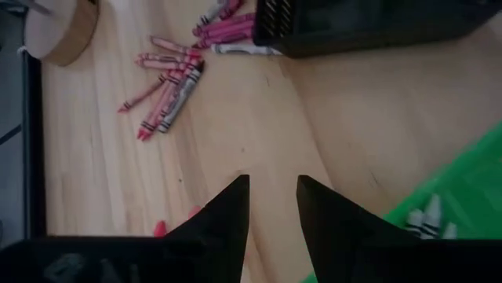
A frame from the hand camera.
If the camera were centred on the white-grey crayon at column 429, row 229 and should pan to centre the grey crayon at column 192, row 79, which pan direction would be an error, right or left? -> Right.
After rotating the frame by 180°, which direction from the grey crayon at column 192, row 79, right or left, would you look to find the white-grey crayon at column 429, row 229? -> Left.
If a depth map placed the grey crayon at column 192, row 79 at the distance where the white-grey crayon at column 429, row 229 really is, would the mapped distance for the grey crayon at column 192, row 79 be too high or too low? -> Too low.
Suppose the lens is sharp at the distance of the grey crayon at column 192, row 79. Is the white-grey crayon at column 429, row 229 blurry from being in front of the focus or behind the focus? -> In front of the focus.
